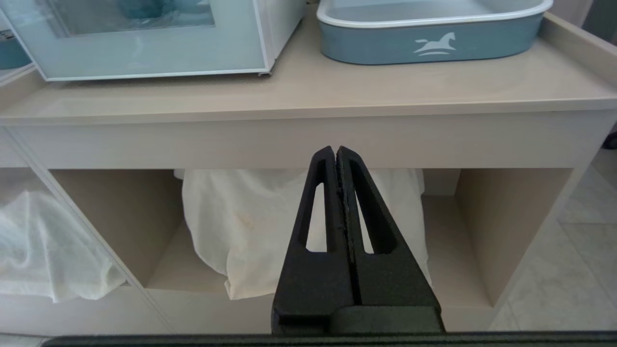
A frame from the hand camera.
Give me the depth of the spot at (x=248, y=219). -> Roughly 67.7 cm.
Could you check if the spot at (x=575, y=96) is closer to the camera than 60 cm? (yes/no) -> Yes.
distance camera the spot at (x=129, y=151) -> About 46.9 cm.
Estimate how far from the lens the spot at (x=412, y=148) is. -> Roughly 41.4 cm from the viewpoint.
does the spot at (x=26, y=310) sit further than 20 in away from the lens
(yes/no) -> Yes.
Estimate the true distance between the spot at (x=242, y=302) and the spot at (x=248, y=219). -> Looks like 22.9 cm.
